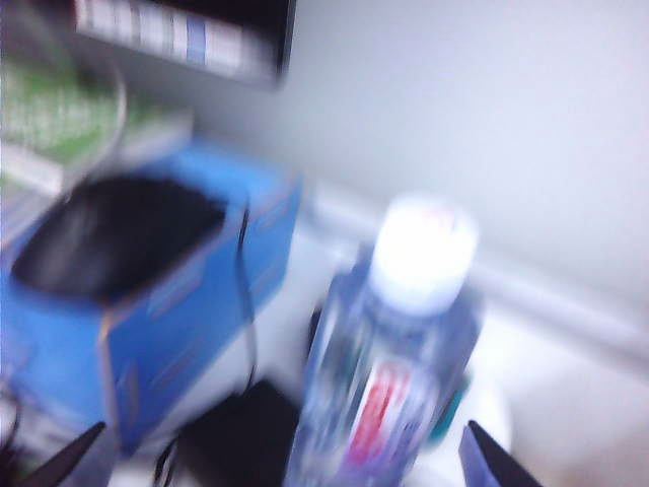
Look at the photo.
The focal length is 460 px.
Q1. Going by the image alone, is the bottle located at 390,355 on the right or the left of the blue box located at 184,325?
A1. right

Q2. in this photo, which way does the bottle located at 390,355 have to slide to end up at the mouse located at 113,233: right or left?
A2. left

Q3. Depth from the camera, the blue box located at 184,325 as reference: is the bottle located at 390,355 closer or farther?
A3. closer

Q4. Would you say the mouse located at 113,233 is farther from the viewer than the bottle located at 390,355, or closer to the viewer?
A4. farther

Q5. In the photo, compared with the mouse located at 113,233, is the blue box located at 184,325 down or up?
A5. down

